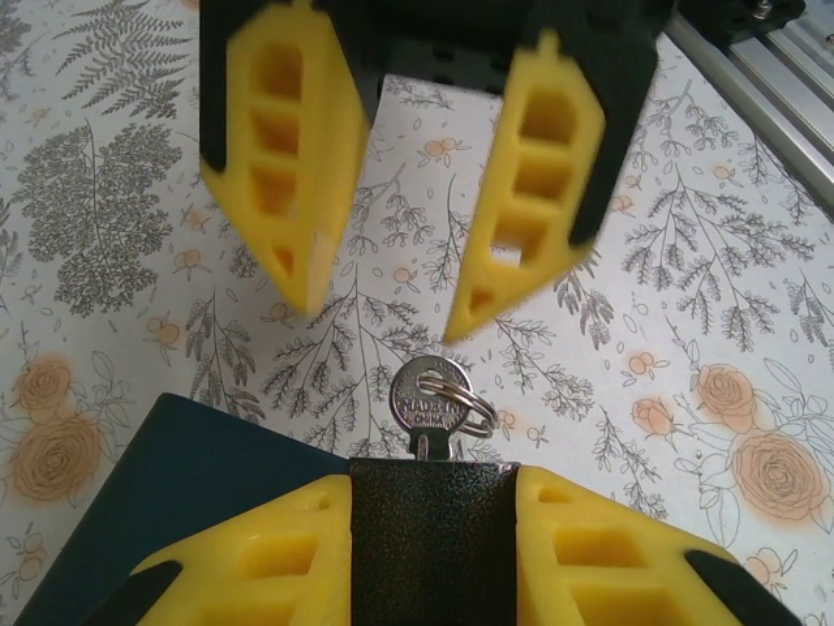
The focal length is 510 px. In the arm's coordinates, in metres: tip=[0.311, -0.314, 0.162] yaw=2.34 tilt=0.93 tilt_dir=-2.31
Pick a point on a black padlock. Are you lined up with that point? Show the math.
Black padlock: at (434, 535)
Spot straight below the gripper: (431, 499)
Gap right in the picture ≈ 0.001 m
Gap up in the picture ≈ -0.006 m
Picture right, in the arm's axes = (cos(yaw), sin(yaw)) = (cos(2.34), sin(2.34)) = (-0.696, 0.718)
Picture up, in the arm's axes = (-sin(yaw), cos(yaw)) = (-0.718, -0.696)
Move = gap right × picture right + gap up × picture up = 0.001 × (-0.696, 0.718) + (-0.006) × (-0.718, -0.696) = (0.004, 0.005) m
Goal = tip + move = (0.311, -0.314) + (0.004, 0.005) = (0.315, -0.309) m
Length of the move = √(0.004² + 0.005²) = 0.006 m
Lined up (within 0.02 m)? 0.006 < 0.02, so yes
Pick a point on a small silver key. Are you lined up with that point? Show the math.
Small silver key: at (434, 401)
Spot straight below the gripper: (431, 499)
Gap right in the picture ≈ 0.001 m
Gap up in the picture ≈ 0.018 m
Picture right, in the arm's axes = (cos(yaw), sin(yaw)) = (cos(2.34), sin(2.34)) = (-0.696, 0.718)
Picture up, in the arm's axes = (-sin(yaw), cos(yaw)) = (-0.718, -0.696)
Move = gap right × picture right + gap up × picture up = 0.001 × (-0.696, 0.718) + 0.018 × (-0.718, -0.696) = (-0.014, -0.012) m
Goal = tip + move = (0.311, -0.314) + (-0.014, -0.012) = (0.297, -0.326) m
Length of the move = √((-0.014)² + (-0.012)²) = 0.018 m
Lined up (within 0.02 m)? 0.018 < 0.02, so yes
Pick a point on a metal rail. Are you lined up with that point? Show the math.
Metal rail: at (769, 65)
Spot straight below the gripper: (431, 499)
Gap right in the picture ≈ 0.222 m
Gap up in the picture ≈ 0.291 m
Picture right, in the arm's axes = (cos(yaw), sin(yaw)) = (cos(2.34), sin(2.34)) = (-0.696, 0.718)
Picture up, in the arm's axes = (-sin(yaw), cos(yaw)) = (-0.718, -0.696)
Move = gap right × picture right + gap up × picture up = 0.222 × (-0.696, 0.718) + 0.291 × (-0.718, -0.696) = (-0.363, -0.043) m
Goal = tip + move = (0.311, -0.314) + (-0.363, -0.043) = (-0.052, -0.357) m
Length of the move = √((-0.363)² + (-0.043)²) = 0.366 m
Lined up (within 0.02 m)? 0.366 ≥ 0.02, so no
